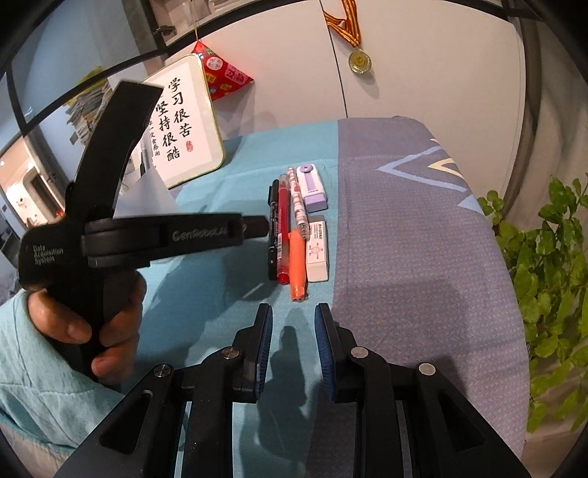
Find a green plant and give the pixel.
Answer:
(551,276)

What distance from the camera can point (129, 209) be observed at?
17.1 cm

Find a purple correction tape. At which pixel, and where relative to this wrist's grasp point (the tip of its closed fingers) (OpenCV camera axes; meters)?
(311, 186), offset (0.019, -0.104, 0.096)

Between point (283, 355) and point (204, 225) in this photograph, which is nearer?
point (204, 225)

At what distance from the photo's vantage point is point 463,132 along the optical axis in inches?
16.25

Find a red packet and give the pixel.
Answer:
[224,77]

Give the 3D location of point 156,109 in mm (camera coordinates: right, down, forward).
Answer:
(-247, -260, 296)

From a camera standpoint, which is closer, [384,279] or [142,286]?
[142,286]

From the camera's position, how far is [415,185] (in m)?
0.21

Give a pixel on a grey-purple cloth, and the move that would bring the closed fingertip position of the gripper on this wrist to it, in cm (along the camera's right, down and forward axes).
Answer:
(423, 239), offset (10.7, -4.7, 3.5)

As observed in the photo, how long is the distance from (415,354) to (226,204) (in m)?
0.25

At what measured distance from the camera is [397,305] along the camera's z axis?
0.14 metres

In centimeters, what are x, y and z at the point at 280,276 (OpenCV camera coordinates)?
(-0.9, 1.9, 17.0)

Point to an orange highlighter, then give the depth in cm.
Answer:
(298, 265), 16.8 cm

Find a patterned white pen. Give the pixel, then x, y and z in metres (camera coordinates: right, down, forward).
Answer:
[297, 202], at (0.004, -0.046, 0.208)

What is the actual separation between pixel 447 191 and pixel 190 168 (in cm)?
38.0

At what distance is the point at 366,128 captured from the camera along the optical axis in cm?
32.8

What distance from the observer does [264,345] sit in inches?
3.46

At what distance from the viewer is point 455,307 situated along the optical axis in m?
0.12

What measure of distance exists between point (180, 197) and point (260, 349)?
1.036 ft

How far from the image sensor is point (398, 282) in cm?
14.7

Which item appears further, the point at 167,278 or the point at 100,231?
the point at 167,278

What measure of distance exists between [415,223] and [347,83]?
18.55 inches
